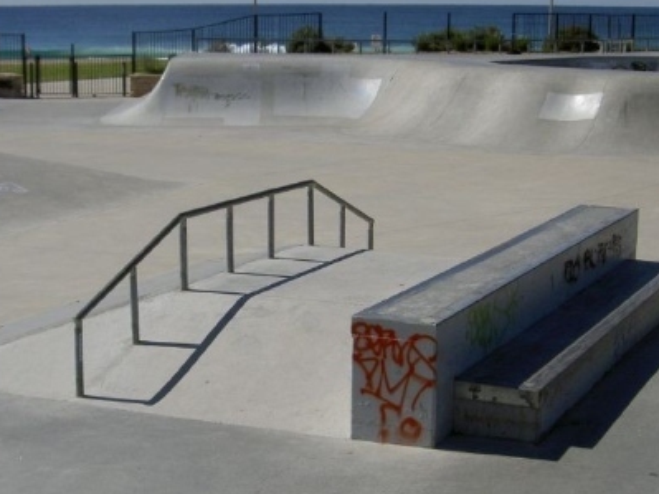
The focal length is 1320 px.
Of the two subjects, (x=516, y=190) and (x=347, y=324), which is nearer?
(x=347, y=324)

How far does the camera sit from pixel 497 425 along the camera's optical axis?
25.6ft

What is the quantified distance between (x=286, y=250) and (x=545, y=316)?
12.3 feet

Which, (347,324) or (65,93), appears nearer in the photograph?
(347,324)

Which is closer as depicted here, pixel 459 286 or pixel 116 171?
pixel 459 286

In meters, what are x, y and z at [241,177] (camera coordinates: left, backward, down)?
(1.37, -20.68, -1.09)

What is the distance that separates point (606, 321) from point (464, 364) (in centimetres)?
167

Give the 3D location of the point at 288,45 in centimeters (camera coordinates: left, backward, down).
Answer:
(124, -3971, -606)

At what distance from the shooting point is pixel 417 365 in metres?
7.61

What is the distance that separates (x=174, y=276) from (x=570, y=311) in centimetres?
380

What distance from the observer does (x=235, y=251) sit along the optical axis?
14070mm

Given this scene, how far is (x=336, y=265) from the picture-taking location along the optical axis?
38.5ft

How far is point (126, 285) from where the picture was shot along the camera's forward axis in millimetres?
11794

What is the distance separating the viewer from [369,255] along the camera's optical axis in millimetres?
12241

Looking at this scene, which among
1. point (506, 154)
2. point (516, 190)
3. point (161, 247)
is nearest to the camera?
point (161, 247)

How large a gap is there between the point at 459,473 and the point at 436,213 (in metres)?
9.90

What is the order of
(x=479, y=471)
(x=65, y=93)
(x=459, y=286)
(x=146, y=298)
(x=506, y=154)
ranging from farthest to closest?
1. (x=65, y=93)
2. (x=506, y=154)
3. (x=146, y=298)
4. (x=459, y=286)
5. (x=479, y=471)

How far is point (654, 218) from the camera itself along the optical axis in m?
16.4

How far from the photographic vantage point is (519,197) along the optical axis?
734 inches

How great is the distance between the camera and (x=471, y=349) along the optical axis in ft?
26.7

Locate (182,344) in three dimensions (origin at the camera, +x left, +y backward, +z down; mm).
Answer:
(1057, -9468, 701)

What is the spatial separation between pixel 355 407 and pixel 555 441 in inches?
46.2

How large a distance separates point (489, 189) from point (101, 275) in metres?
7.95
